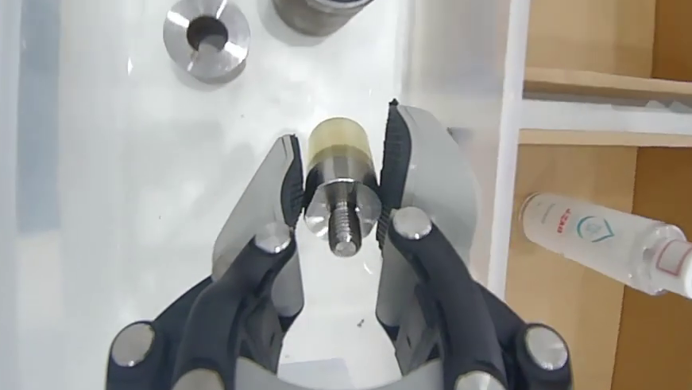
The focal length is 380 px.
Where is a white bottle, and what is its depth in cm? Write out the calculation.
Location: (643, 253)
Endpoints: (633, 286), (655, 221)
Apparent size = sqrt((655 - 633)^2 + (286 - 221)^2) = 69 px
Actual size: about 3.8 cm
Depth = focal length * actual size / apparent size = 380 * 3.8 / 69 = 20.9 cm
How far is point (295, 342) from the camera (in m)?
0.245
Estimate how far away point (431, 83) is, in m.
0.225
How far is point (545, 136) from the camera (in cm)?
20.6
